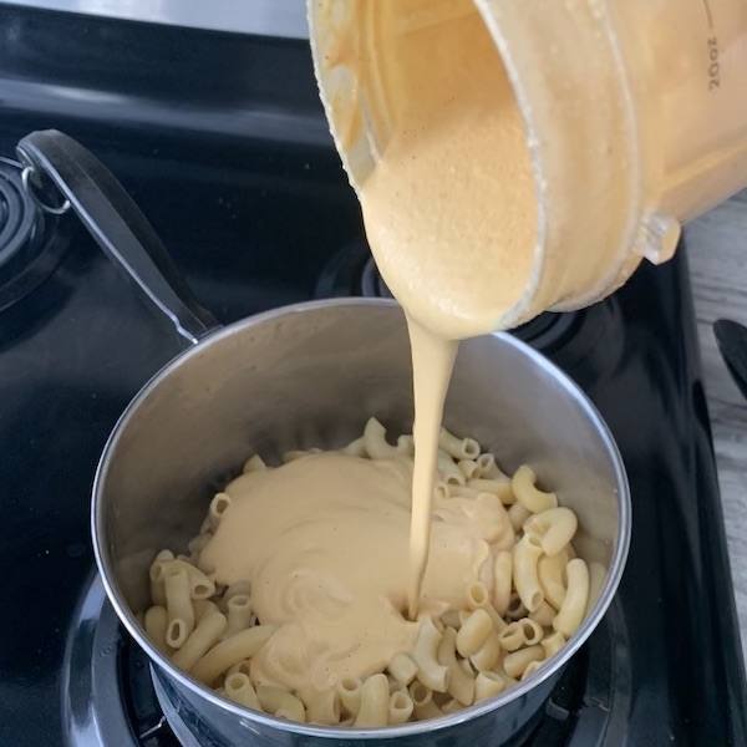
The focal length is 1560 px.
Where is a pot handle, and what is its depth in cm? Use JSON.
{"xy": [111, 224], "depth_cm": 63.5}
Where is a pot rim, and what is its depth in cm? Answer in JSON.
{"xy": [349, 731], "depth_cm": 48.1}
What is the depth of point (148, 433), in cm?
61.2
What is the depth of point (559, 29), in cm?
42.4
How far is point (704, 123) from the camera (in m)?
0.447
